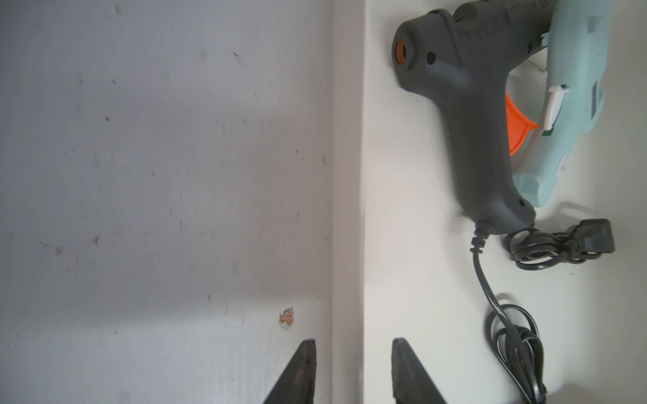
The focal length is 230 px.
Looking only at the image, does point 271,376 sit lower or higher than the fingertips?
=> lower
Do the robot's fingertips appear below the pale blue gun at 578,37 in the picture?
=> yes
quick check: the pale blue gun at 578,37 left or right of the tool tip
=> right
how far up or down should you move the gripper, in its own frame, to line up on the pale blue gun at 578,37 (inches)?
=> 4.5 in up
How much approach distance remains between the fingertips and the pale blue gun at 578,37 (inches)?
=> roughly 4.3 in
